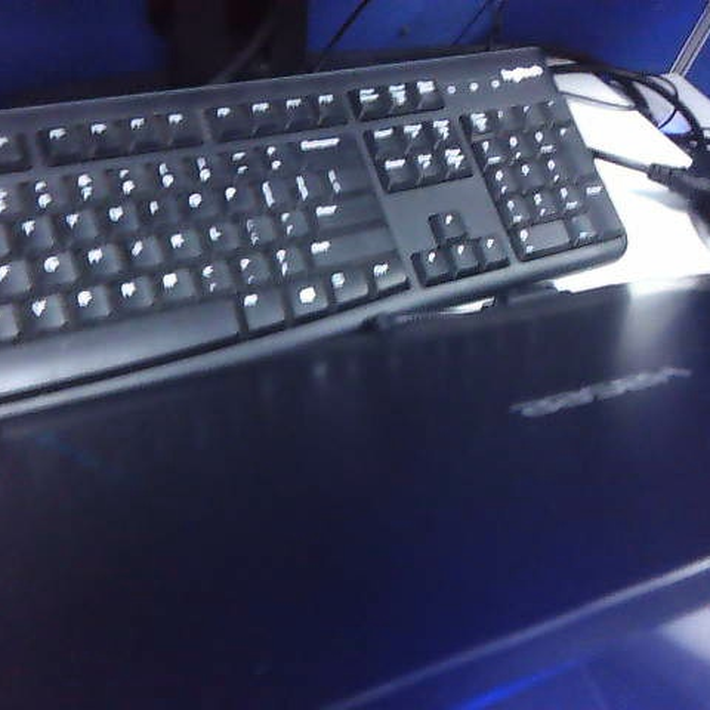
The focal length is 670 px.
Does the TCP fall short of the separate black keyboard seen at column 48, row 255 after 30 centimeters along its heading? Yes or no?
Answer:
No.
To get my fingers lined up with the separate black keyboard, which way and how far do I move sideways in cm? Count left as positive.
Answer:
12.2
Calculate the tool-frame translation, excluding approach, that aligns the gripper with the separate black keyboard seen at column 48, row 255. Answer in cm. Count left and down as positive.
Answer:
12.2, 2.9
